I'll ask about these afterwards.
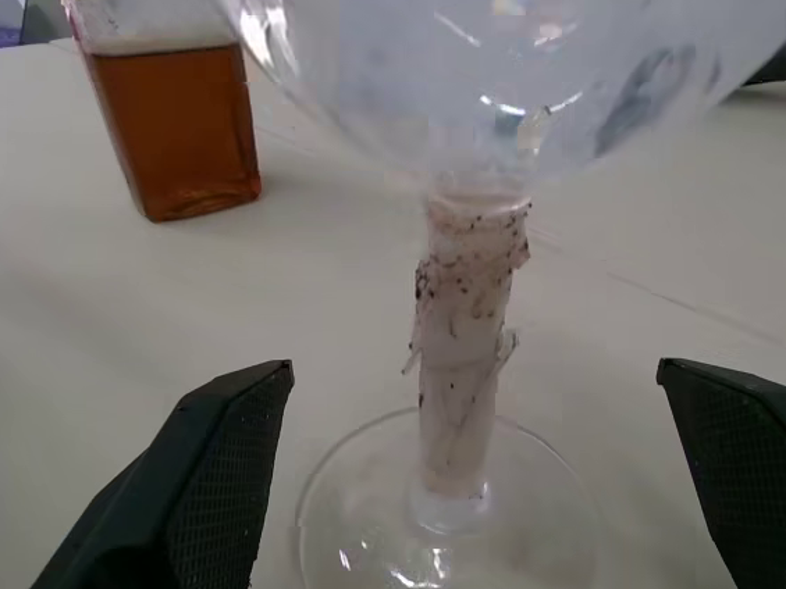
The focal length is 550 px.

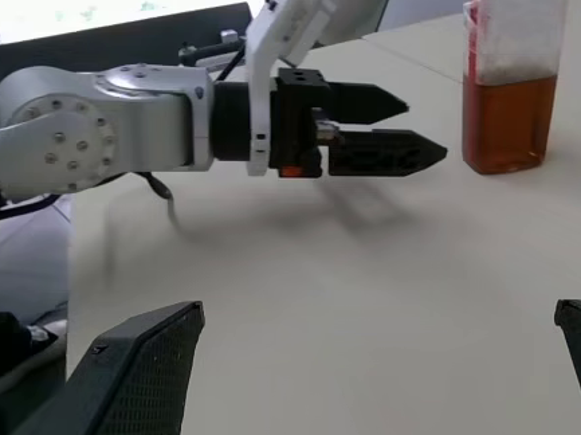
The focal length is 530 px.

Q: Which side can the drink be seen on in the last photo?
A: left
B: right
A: B
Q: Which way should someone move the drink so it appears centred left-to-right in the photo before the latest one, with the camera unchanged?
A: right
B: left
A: A
